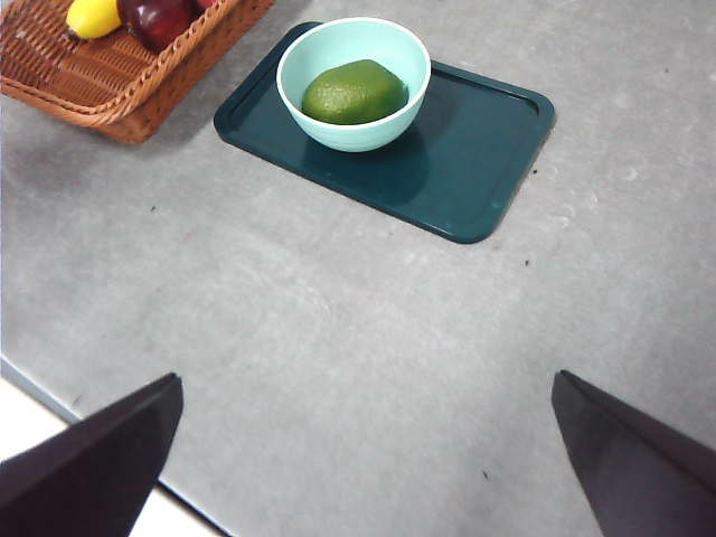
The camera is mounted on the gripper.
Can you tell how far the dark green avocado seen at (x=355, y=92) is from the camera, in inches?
15.4
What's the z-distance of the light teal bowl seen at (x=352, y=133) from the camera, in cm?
37.6
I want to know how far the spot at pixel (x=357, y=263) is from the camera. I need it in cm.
38.3
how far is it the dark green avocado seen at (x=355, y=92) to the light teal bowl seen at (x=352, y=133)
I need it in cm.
3.9
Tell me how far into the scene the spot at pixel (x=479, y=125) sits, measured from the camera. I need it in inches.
17.1
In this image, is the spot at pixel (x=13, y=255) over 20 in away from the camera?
no
